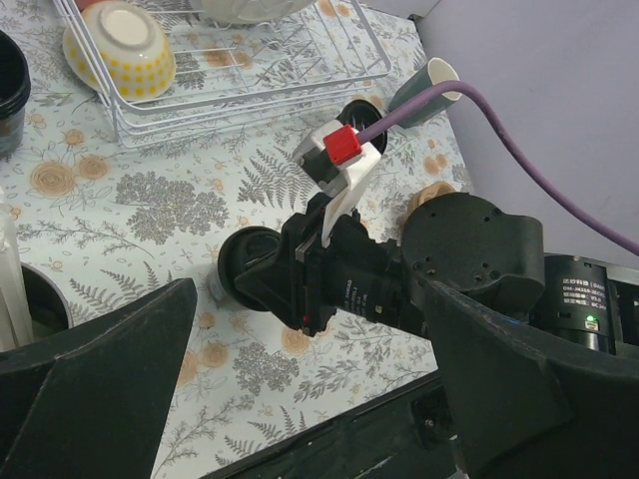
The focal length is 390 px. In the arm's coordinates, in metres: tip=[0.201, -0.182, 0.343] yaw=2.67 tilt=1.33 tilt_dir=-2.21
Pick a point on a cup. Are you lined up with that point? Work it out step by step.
Cup: at (18, 77)
Where the gripper would land if it went straight down: (141, 362)
Gap right in the image ≈ -0.152 m
Gap up in the image ≈ 0.209 m
Image right, in the arm's axes = (cos(yaw), sin(yaw)) = (cos(2.67), sin(2.67)) = (-0.891, 0.454)
Image up, in the arm's axes = (-sin(yaw), cos(yaw)) = (-0.454, -0.891)
Move = gap right × image right + gap up × image up = -0.152 × (-0.891, 0.454) + 0.209 × (-0.454, -0.891) = (0.041, -0.255) m
New position = tip + move = (0.201, -0.182) + (0.041, -0.255) = (0.242, -0.437) m
Length of the move = √(0.041² + (-0.255)²) = 0.258 m
Lined up (within 0.02 m)? 0.258 ≥ 0.02, so no
